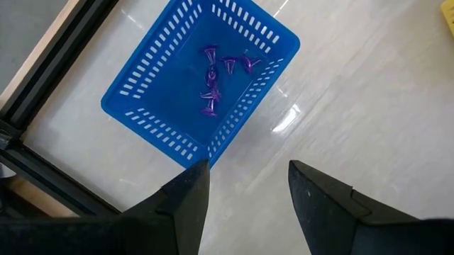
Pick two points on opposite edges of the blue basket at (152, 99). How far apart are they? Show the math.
Physical size ≈ 11.1 cm
Edge pixels: (146, 33), (253, 110)
Size in pixels = √((253 - 146)² + (110 - 33)²) = 132 px
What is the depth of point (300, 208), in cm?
9.2
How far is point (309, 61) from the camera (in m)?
0.257
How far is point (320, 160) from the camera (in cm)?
26.8
